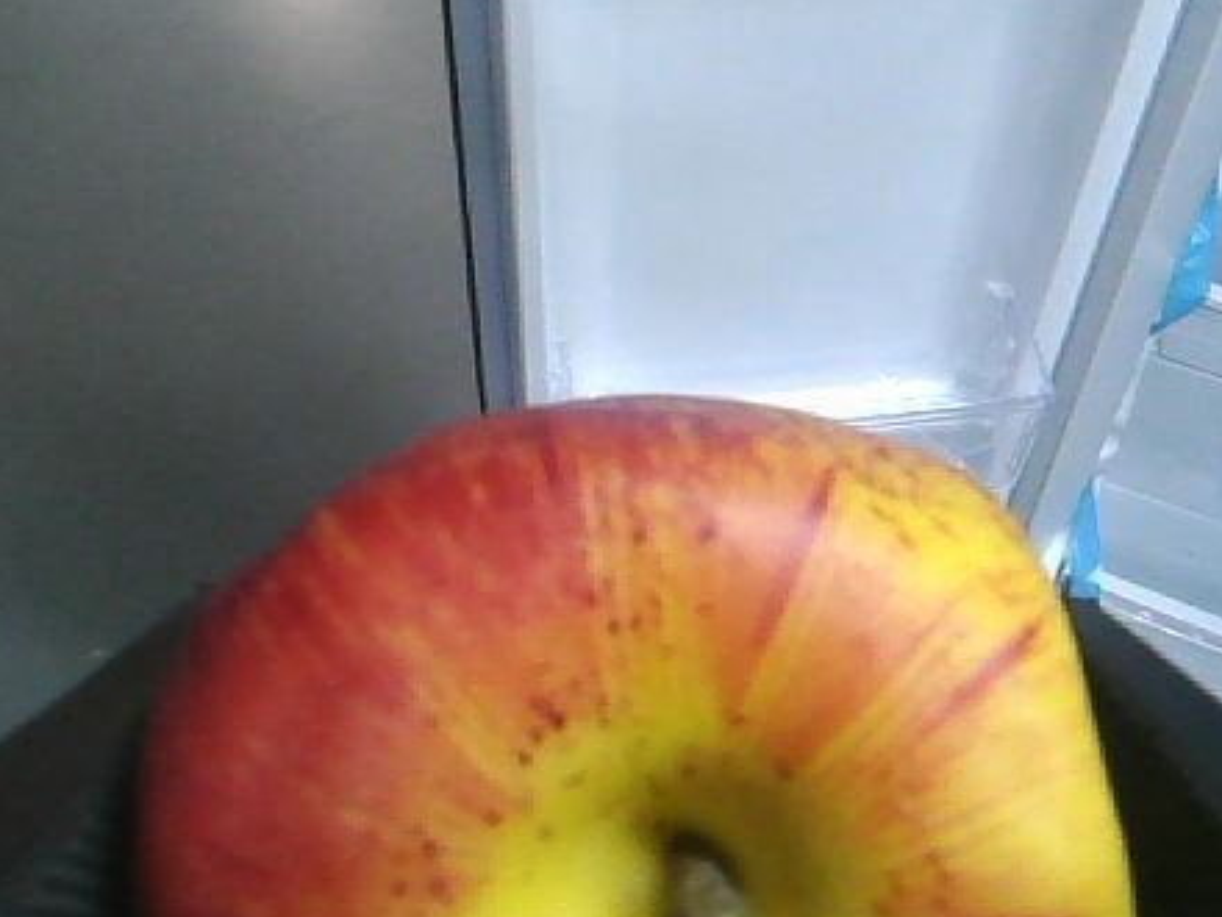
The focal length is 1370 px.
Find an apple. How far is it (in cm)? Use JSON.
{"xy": [645, 726], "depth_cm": 8.7}
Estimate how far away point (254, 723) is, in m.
0.085
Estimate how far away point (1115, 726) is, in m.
0.094
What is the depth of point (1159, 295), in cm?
90.6
